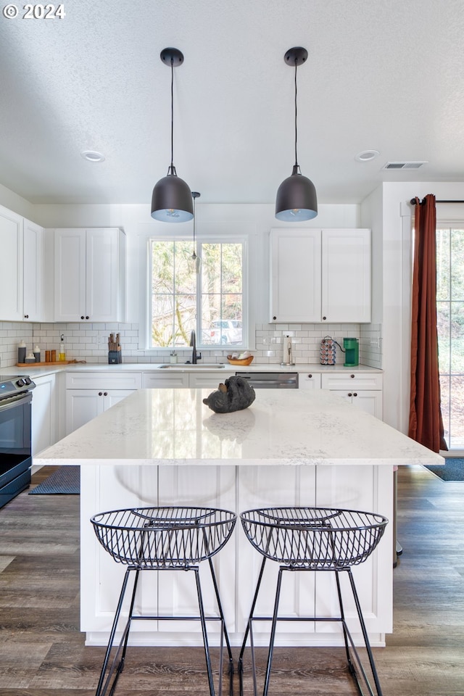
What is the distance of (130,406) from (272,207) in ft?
10.9

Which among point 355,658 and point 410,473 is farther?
point 410,473

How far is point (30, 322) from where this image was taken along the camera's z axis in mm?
4215

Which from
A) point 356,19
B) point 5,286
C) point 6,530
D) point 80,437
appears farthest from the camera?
point 5,286

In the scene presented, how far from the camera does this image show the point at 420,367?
147 inches

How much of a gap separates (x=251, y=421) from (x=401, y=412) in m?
2.72

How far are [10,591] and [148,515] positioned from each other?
111 cm

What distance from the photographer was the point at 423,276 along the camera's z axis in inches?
148

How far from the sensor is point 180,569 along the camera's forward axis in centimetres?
119

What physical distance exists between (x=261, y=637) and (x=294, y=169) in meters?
2.26

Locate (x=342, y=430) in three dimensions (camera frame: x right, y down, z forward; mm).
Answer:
(459, 342, 1573)

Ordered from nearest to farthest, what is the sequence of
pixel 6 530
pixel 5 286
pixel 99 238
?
pixel 6 530 → pixel 5 286 → pixel 99 238

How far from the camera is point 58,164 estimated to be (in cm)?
338

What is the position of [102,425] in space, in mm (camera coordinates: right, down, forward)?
(-559, 334, 1638)

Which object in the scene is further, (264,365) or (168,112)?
(264,365)

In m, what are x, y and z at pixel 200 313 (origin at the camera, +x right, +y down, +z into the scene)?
(-0.38, -0.42, 4.57)

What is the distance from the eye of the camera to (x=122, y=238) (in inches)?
173

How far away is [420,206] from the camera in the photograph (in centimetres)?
378

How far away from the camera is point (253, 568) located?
157 cm

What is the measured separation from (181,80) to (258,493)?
2347 mm

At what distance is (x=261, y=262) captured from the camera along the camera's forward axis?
14.9ft

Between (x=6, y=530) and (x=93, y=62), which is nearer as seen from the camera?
(x=93, y=62)

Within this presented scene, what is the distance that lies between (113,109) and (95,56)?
485mm
